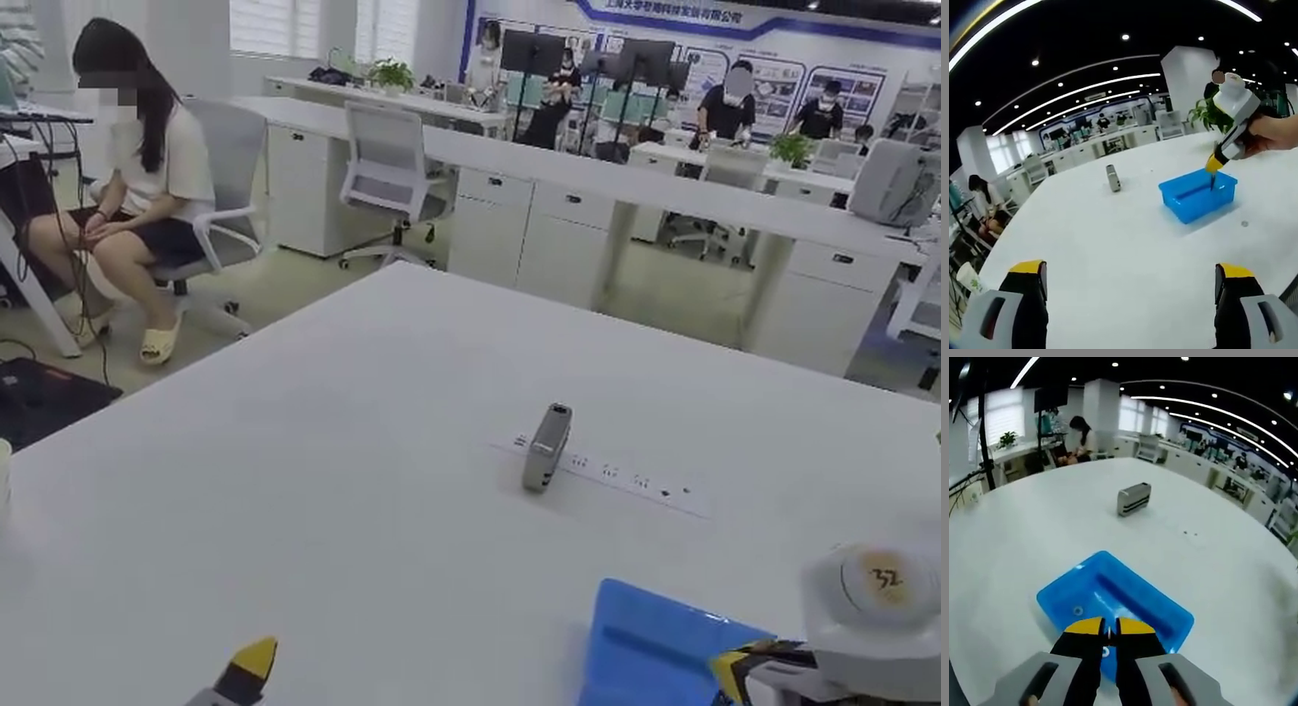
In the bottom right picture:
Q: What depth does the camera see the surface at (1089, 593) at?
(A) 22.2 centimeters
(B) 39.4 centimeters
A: (A) 22.2 centimeters
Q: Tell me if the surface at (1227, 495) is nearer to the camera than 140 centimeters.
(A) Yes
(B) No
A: (B) No
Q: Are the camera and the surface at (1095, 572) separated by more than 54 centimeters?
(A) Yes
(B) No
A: (B) No
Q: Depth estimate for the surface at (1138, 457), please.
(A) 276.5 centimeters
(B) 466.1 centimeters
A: (A) 276.5 centimeters
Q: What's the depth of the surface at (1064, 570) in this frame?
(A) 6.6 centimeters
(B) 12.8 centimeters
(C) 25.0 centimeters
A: (C) 25.0 centimeters
